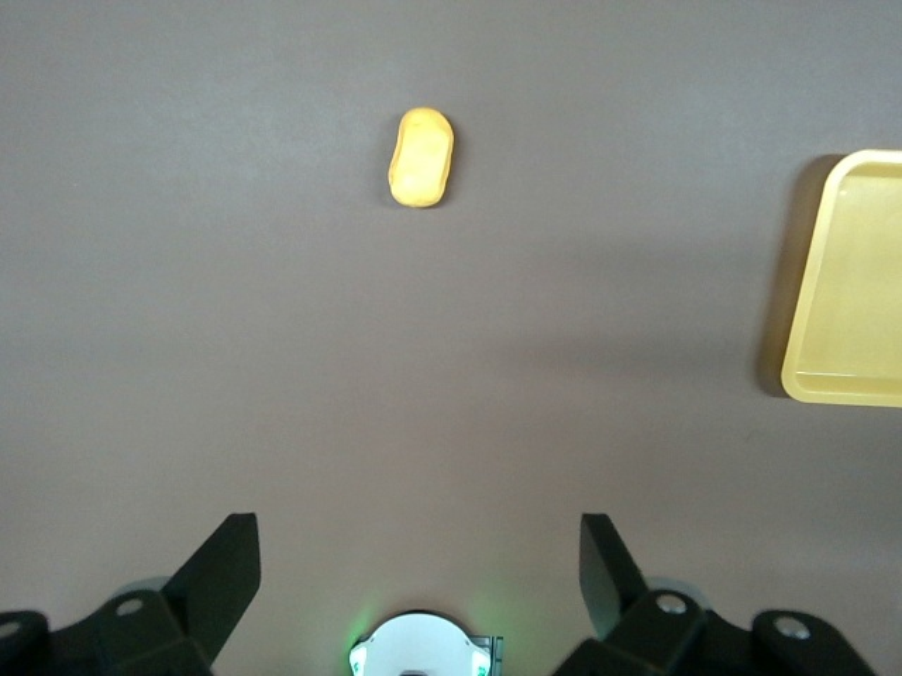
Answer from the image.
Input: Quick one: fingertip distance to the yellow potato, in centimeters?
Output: 42.1
